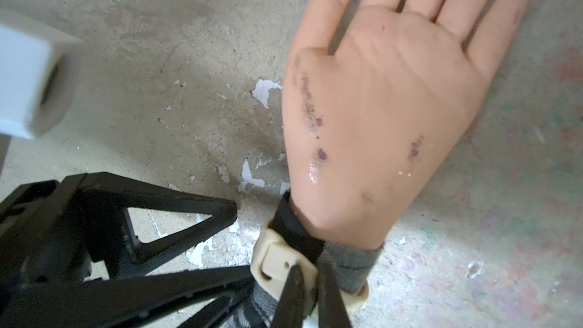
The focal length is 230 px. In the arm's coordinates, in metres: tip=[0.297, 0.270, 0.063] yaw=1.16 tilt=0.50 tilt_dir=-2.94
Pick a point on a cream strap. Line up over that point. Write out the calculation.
Cream strap: at (275, 257)
Spot straight below the gripper: (308, 277)
Gap right in the picture ≈ -0.014 m
Gap up in the picture ≈ 0.006 m
Picture right, in the arm's axes = (cos(yaw), sin(yaw)) = (cos(1.16), sin(1.16)) = (0.399, 0.917)
Picture up, in the arm's axes = (-sin(yaw), cos(yaw)) = (-0.917, 0.399)
Move = gap right × picture right + gap up × picture up = -0.014 × (0.399, 0.917) + 0.006 × (-0.917, 0.399) = (-0.011, -0.010) m
Target = tip + move = (0.297, 0.270) + (-0.011, -0.010) = (0.286, 0.260) m
Distance to move = √((-0.011)² + (-0.010)²) = 0.015 m
Already lined up (within 0.02 m)? 0.015 < 0.02, so yes
